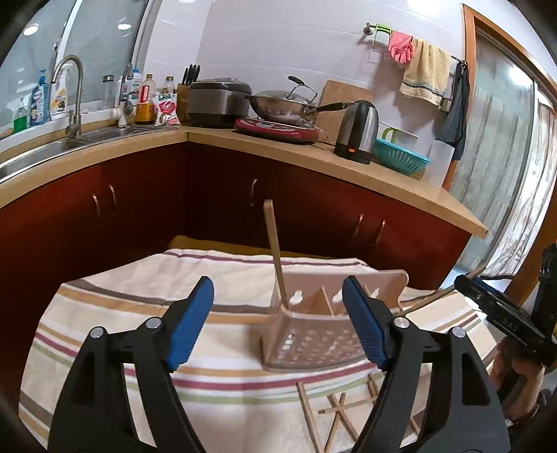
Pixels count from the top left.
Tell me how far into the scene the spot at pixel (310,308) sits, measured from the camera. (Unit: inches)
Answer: 10.2 inches.
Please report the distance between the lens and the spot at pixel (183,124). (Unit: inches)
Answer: It's 34.2 inches away.
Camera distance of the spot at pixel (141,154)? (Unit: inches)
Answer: Around 21.7 inches.
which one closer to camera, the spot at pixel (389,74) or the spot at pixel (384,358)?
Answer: The spot at pixel (384,358) is nearer the lens.
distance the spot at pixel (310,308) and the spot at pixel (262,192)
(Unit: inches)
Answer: That's roughly 20.0 inches.
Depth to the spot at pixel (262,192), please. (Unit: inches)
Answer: Around 28.0 inches.
